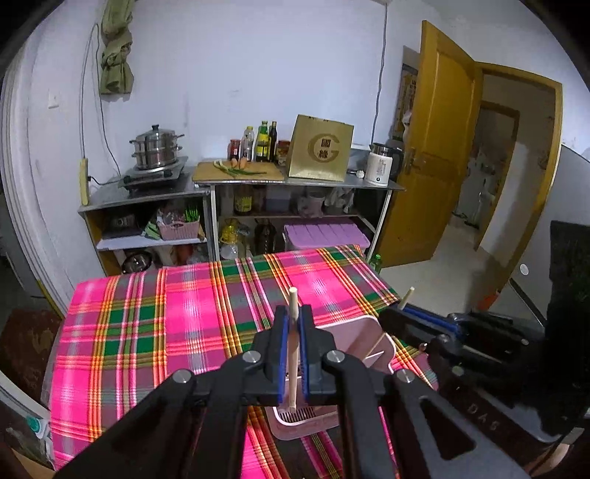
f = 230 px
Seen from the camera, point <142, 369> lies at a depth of 28.0 cm.
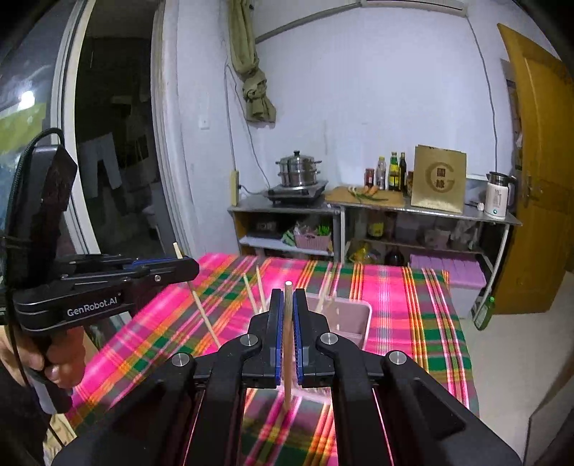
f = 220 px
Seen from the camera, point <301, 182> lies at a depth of 134.0 cm.
